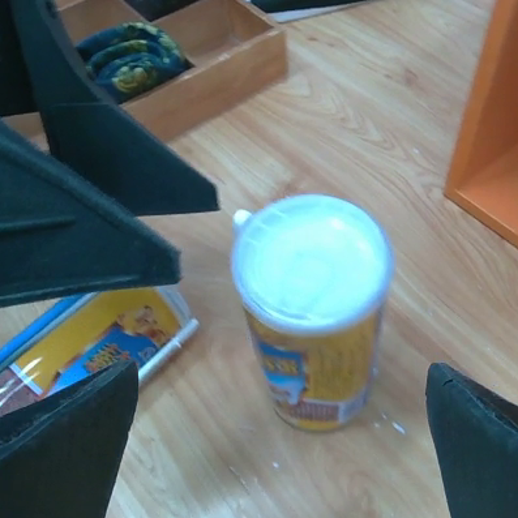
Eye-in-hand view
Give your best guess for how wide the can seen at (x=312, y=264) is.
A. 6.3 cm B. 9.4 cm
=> A.
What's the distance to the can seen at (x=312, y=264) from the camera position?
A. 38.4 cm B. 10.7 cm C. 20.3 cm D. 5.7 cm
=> C.
